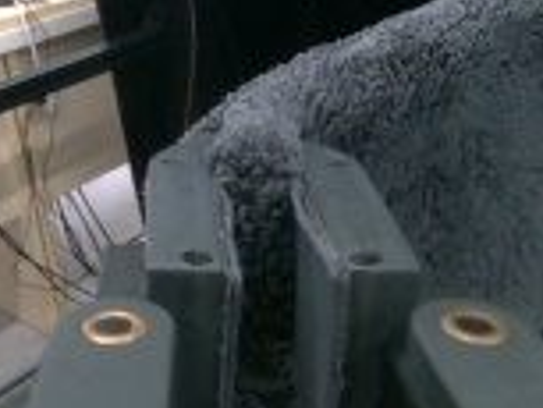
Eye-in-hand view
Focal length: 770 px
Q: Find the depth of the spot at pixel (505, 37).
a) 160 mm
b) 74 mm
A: a) 160 mm
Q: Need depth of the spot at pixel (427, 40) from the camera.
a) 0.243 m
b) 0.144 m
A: b) 0.144 m
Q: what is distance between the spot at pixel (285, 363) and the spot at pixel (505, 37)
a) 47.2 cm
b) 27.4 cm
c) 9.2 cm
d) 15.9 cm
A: c) 9.2 cm
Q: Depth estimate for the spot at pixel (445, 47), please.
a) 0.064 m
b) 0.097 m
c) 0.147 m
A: c) 0.147 m
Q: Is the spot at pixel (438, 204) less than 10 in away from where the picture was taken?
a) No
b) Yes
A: b) Yes
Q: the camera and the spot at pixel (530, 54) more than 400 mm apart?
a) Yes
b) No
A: b) No
